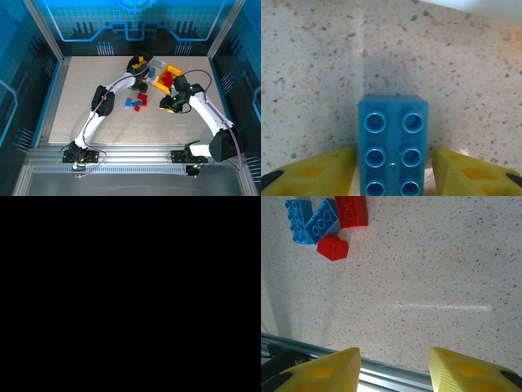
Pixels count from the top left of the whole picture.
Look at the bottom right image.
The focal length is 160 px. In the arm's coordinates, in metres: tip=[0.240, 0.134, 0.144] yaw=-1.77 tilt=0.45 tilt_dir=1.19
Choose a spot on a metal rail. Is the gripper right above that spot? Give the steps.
Metal rail: pixel (391, 377)
Spot straight below the gripper: (439, 286)
Gap right in the image ≈ -0.072 m
Gap up in the image ≈ -0.203 m
Image right, in the arm's axes = (cos(yaw), sin(yaw)) = (cos(-1.77), sin(-1.77)) = (-0.198, -0.980)
Image up, in the arm's axes = (-sin(yaw), cos(yaw)) = (0.980, -0.198)
Move = gap right * image right + gap up * image up = -0.072 * (-0.198, -0.980) + (-0.203) * (0.980, -0.198) = (-0.185, 0.111) m
Target = tip + move = (0.240, 0.134) + (-0.185, 0.111) = (0.055, 0.245) m
Distance to move = sqrt((-0.185)^2 + 0.111^2) = 0.216 m
Lined up (within 0.02 m)? 0.216 >= 0.02, so no
